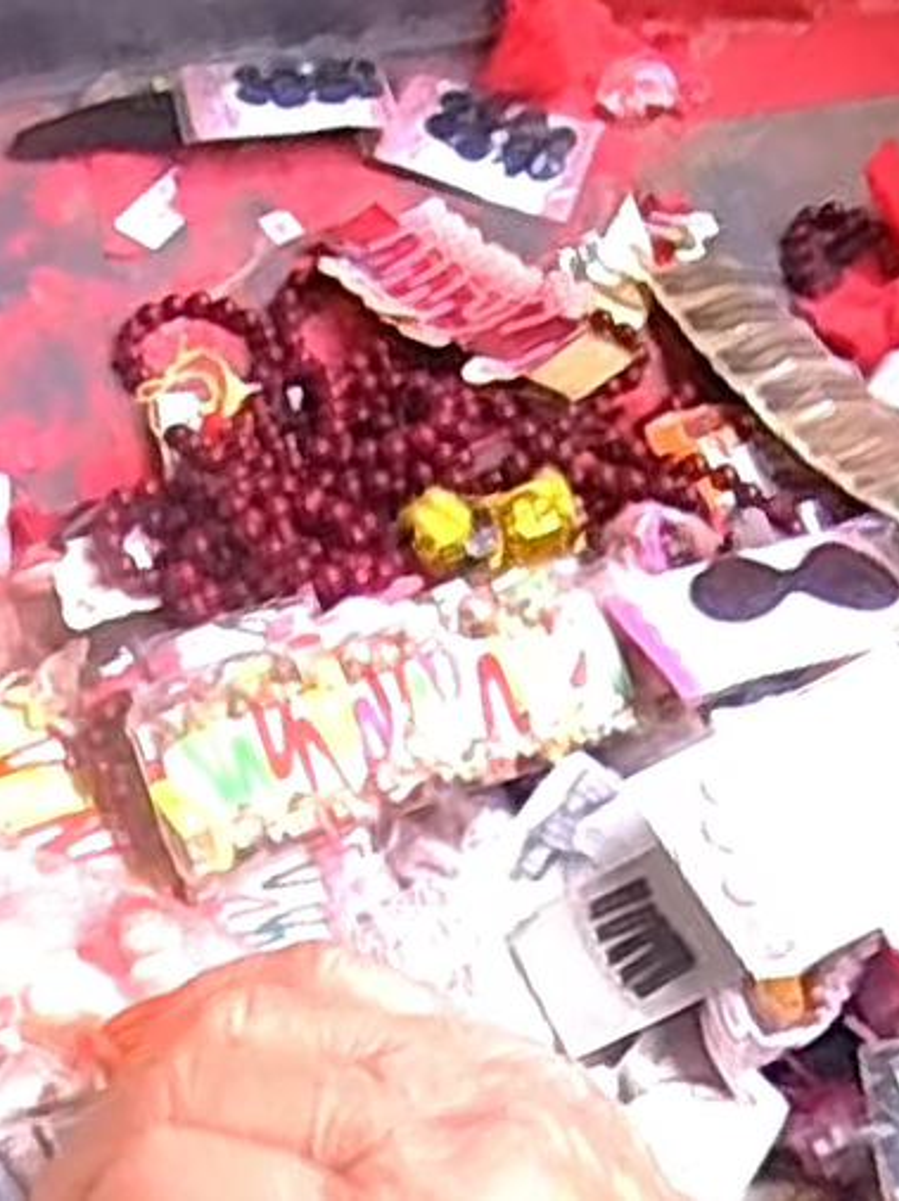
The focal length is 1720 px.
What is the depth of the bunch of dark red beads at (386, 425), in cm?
91.0
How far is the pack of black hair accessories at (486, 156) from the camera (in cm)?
106.7
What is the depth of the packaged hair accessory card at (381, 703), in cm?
77.2
